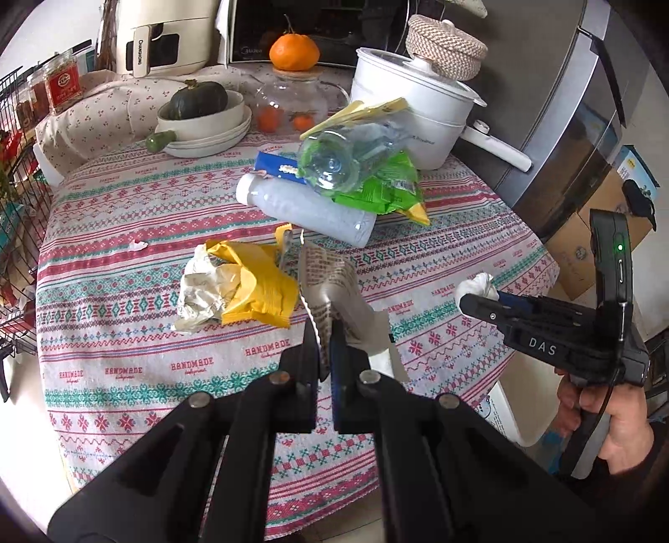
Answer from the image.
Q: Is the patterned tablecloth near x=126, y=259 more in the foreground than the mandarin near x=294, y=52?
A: yes
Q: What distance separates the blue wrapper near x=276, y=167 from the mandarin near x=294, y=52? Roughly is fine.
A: ~22 cm
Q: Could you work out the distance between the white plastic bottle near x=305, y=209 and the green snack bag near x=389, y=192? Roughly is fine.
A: ~9 cm
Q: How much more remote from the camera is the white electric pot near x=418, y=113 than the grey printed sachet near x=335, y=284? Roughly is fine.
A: ~20 cm
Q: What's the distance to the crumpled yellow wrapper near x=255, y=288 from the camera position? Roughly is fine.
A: ~19 cm
